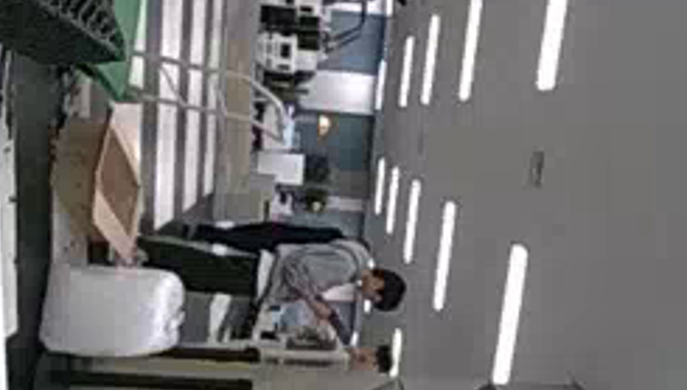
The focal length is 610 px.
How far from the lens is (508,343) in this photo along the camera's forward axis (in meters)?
4.536

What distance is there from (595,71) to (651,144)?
870 mm

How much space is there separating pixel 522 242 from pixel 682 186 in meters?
1.946

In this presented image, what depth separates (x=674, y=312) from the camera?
2.608 metres

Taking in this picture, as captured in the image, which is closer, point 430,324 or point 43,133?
point 43,133

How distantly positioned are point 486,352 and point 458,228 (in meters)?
1.740

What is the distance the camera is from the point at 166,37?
14.075 feet

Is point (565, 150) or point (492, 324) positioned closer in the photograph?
point (565, 150)

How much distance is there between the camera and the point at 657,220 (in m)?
2.837

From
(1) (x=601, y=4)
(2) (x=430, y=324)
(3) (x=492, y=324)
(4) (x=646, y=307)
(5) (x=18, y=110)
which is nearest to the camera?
(5) (x=18, y=110)

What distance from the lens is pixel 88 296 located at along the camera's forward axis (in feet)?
8.092

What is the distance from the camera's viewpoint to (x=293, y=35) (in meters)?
9.284

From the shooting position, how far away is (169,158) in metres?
4.729

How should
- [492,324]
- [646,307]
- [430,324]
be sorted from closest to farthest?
1. [646,307]
2. [492,324]
3. [430,324]

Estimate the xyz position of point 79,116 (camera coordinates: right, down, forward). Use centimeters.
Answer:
(-118.4, -35.0, 277.3)

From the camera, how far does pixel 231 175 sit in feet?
24.073

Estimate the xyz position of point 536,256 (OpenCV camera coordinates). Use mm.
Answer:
(1363, 437, 4245)

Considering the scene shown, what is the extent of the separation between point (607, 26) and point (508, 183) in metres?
1.723

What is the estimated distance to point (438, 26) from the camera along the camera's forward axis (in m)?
8.396

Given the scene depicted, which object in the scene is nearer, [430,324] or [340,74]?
[430,324]

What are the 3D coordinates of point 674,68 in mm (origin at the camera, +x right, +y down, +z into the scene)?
(1556, -592, 2871)

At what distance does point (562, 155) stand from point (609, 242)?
0.931m

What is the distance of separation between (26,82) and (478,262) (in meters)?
4.286
